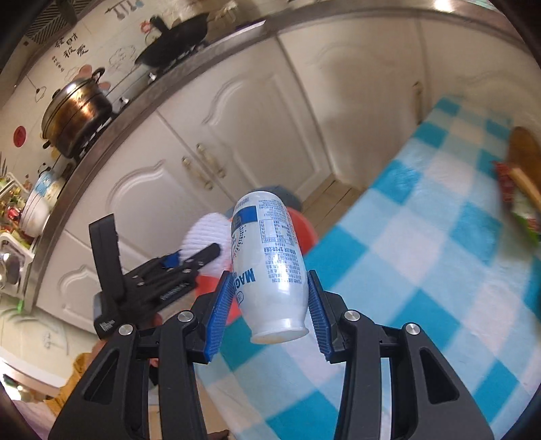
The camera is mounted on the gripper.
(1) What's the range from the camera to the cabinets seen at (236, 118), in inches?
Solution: 20.9 inches
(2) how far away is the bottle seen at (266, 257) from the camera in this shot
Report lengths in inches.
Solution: 4.1 inches
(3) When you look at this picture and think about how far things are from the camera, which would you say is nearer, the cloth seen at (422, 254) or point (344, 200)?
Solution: the cloth seen at (422, 254)
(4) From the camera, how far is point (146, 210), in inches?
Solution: 19.8 inches
